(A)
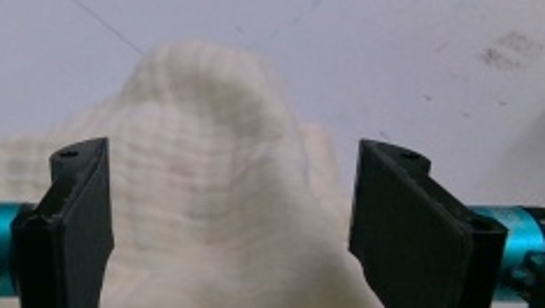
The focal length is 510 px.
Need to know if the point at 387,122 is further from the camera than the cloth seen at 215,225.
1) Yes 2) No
1) Yes
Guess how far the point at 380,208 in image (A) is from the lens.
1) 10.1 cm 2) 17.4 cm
1) 10.1 cm
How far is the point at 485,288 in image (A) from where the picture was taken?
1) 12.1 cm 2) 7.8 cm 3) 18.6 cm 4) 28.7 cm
2) 7.8 cm
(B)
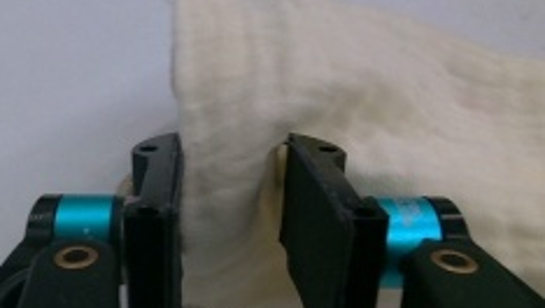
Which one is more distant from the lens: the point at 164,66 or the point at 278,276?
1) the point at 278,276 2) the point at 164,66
2) the point at 164,66
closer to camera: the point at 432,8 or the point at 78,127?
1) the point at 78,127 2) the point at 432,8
1) the point at 78,127
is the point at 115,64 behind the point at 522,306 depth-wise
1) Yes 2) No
1) Yes
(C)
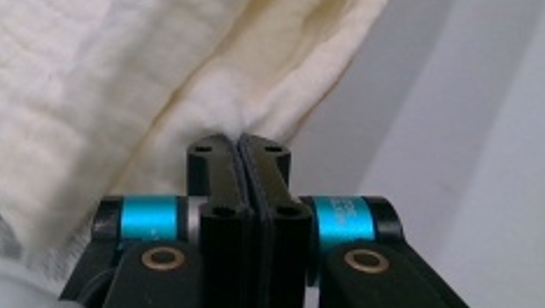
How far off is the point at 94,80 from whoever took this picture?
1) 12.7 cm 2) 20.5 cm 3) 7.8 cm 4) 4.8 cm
1) 12.7 cm
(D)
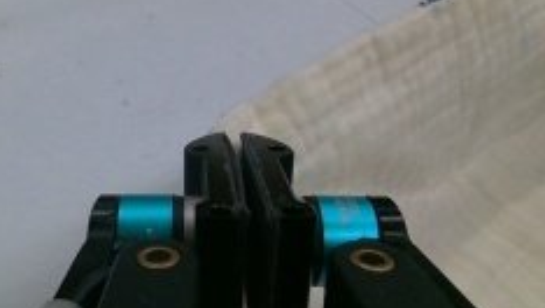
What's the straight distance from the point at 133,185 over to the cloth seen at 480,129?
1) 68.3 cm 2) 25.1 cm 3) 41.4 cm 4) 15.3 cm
4) 15.3 cm
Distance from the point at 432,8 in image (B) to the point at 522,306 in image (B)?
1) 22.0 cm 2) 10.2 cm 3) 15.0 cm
1) 22.0 cm
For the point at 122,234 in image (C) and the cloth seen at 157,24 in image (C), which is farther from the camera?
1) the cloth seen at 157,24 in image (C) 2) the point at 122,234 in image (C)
1) the cloth seen at 157,24 in image (C)
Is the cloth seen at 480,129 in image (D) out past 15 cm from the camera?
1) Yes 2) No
1) Yes
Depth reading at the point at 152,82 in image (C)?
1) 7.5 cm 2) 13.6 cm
2) 13.6 cm
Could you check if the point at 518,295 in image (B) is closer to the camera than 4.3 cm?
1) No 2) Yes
1) No
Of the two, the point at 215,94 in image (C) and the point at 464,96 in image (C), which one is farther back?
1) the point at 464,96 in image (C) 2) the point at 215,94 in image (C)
1) the point at 464,96 in image (C)
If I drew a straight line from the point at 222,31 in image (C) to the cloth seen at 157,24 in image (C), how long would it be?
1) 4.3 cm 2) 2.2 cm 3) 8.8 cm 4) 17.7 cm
2) 2.2 cm
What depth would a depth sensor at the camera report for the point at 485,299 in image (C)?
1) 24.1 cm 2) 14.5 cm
2) 14.5 cm
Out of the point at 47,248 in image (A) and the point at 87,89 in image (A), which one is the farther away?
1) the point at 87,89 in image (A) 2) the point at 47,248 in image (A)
1) the point at 87,89 in image (A)
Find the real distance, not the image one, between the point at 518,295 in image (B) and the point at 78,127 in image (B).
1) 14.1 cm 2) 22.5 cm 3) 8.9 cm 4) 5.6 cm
1) 14.1 cm
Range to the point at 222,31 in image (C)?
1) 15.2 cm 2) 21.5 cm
1) 15.2 cm
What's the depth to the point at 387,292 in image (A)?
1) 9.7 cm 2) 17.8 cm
1) 9.7 cm
